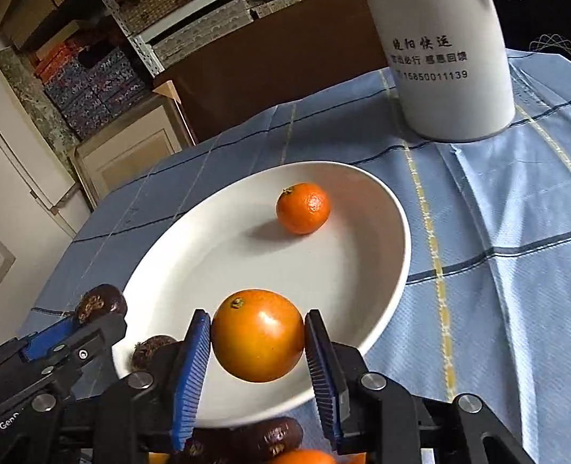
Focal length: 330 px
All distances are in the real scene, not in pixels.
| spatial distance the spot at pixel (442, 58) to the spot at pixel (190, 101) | 42.1 inches |
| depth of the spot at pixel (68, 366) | 5.0 inches |
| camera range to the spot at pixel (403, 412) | 2.5 inches |
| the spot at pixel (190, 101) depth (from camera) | 44.6 inches |
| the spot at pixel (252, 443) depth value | 5.7 inches |
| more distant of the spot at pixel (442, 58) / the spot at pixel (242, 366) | the spot at pixel (442, 58) |
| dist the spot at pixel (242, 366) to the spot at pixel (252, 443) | 3.0 inches |
